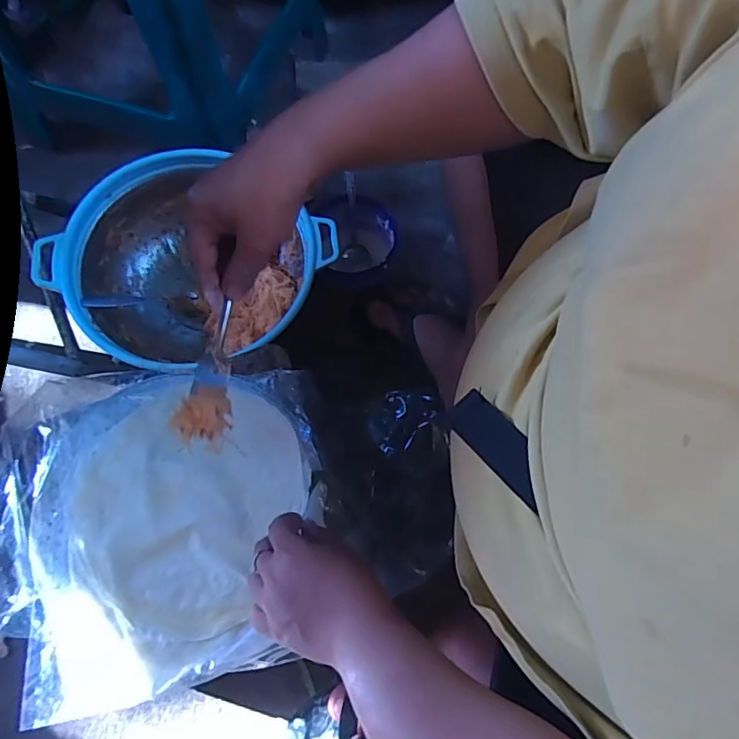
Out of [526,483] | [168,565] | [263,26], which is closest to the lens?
[526,483]

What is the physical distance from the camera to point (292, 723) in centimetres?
50.8

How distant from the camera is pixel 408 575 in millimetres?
438

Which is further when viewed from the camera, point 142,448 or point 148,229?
point 148,229

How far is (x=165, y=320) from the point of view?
630 mm

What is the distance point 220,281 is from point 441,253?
0.402 m

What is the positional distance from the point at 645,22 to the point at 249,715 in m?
0.624

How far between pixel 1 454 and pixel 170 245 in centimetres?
30.8

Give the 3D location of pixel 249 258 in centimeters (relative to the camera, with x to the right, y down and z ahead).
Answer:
(-7.5, -6.9, 32.6)

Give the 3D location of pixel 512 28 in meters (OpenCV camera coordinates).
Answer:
(0.077, -0.183, 0.279)

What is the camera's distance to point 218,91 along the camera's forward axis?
0.620 metres

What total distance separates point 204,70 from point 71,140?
31.7 cm

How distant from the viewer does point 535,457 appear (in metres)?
0.250

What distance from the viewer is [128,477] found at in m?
0.448

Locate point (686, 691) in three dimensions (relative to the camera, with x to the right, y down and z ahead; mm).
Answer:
(81, 82, 132)

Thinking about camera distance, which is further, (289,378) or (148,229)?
(148,229)

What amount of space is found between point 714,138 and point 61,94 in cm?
73.7

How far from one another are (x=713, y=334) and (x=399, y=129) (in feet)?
0.710

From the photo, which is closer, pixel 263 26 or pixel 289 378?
pixel 289 378

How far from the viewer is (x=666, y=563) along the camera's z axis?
13.7 cm

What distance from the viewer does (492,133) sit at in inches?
12.68

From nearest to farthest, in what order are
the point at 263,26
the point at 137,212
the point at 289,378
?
the point at 289,378 < the point at 137,212 < the point at 263,26

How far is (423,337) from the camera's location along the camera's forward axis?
23.23 inches
